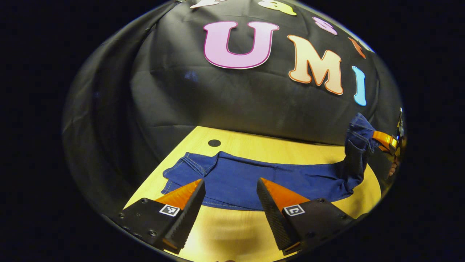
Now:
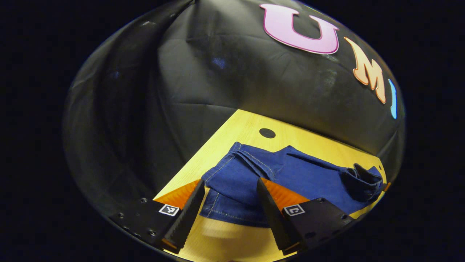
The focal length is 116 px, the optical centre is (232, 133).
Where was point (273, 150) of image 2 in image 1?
[213, 155]
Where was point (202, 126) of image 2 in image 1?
[172, 142]
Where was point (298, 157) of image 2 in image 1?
[229, 158]
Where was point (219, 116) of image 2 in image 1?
[183, 133]
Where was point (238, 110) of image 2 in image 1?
[197, 126]
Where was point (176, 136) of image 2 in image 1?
[156, 151]
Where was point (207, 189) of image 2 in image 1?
[166, 181]
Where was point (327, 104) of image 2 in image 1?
[267, 111]
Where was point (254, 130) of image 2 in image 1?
[204, 142]
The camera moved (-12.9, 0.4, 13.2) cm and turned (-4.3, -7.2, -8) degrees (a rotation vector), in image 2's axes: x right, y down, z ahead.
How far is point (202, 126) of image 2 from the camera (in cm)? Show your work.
Same point in image 1: (172, 142)
Lens distortion: too large to triangulate
Depth by eye ≈ 51.4 cm
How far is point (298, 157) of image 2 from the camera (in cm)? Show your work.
Same point in image 1: (229, 158)
Lens distortion: too large to triangulate
Depth by eye ≈ 24.4 cm
